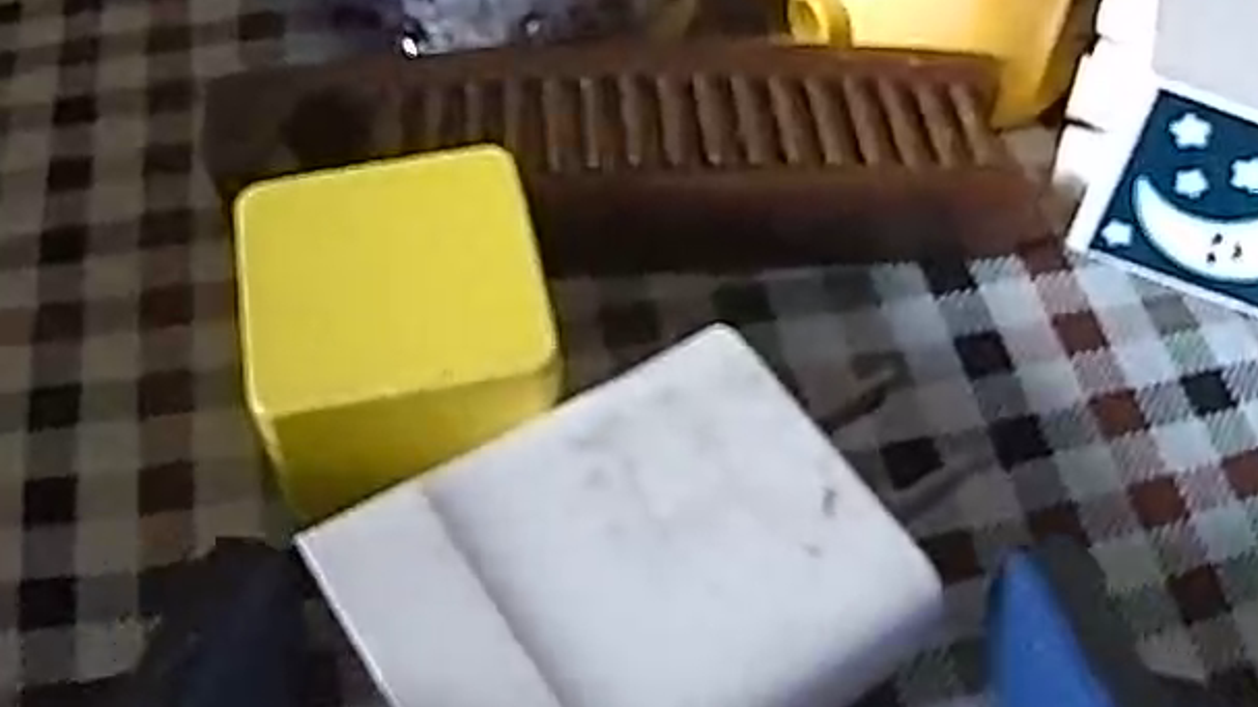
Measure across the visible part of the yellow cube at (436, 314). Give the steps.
Real size ≈ 3.0 cm
Edges: (239, 365), (549, 286)
Apparent size = √((549 − 239)² + (365 − 286)²) = 320 px
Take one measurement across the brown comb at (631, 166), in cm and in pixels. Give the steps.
Real size ≈ 2.8 cm
Edges: (627, 39), (636, 275)
Apparent size = √((636 − 627)² + (275 − 39)²) = 236 px
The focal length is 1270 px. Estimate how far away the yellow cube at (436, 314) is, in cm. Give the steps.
Depth = focal length × real size ÷ apparent size = 1270 × 3.0 ÷ 320 = 11.9 cm
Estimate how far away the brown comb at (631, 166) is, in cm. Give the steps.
Depth = focal length × real size ÷ apparent size = 1270 × 2.8 ÷ 236 = 15.1 cm
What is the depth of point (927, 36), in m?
0.160
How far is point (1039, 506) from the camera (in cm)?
13.4
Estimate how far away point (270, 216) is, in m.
0.123
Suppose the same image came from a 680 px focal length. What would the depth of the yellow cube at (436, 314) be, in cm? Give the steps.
Depth = focal length × real size ÷ apparent size = 680 × 3.0 ÷ 320 = 6.4 cm
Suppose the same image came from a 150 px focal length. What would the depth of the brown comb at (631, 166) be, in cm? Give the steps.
Depth = focal length × real size ÷ apparent size = 150 × 2.8 ÷ 236 = 1.8 cm
